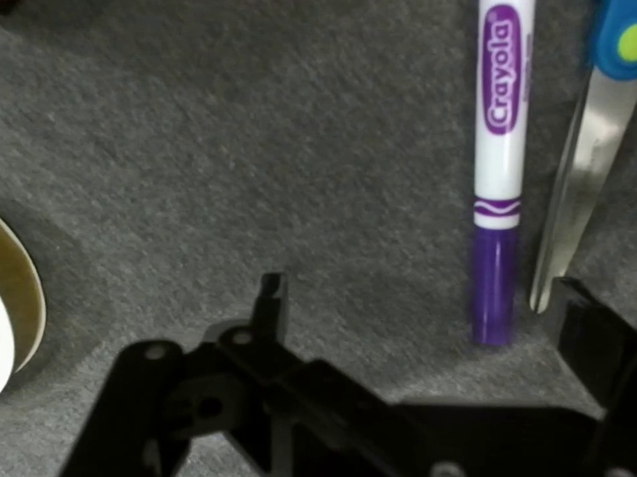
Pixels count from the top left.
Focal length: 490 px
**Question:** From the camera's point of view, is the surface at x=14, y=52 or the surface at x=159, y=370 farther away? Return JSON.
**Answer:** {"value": "surface at x=14, y=52"}

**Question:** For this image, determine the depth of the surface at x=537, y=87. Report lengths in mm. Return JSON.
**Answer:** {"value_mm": 152}

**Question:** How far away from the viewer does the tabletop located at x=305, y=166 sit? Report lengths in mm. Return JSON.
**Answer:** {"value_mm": 167}

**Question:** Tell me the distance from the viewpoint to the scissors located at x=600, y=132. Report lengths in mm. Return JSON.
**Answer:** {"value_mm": 151}

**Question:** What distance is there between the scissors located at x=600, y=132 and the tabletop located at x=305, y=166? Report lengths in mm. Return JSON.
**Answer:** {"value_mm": 95}

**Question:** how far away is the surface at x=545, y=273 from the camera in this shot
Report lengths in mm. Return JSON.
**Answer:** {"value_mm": 173}

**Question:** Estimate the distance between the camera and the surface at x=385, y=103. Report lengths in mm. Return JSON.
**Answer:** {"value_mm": 157}

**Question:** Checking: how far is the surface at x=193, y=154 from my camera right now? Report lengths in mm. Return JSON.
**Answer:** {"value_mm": 168}

